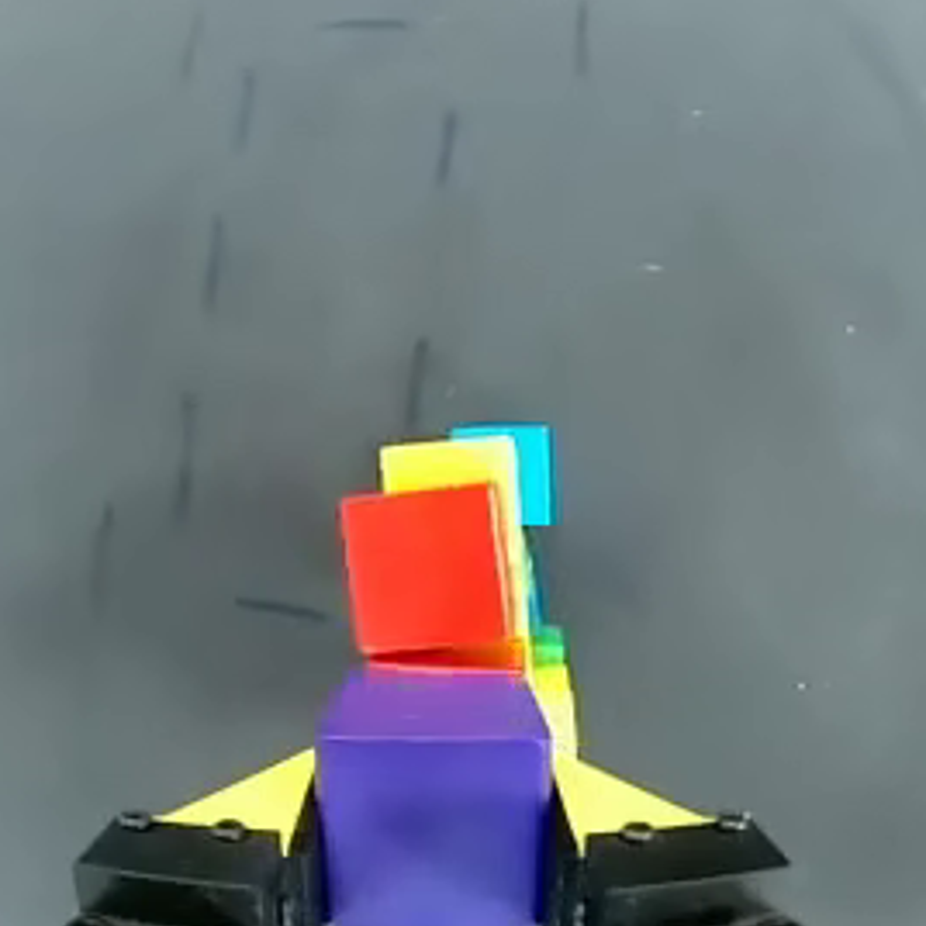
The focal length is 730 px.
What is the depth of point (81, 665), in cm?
27.3
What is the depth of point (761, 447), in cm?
23.9
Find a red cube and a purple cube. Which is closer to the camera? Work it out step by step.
Red cube: pixel (433, 575), depth ~ 13.6 cm
Purple cube: pixel (433, 796), depth ~ 9.5 cm
Depths: 9.5 < 13.6
Closer: purple cube
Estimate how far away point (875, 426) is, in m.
0.23
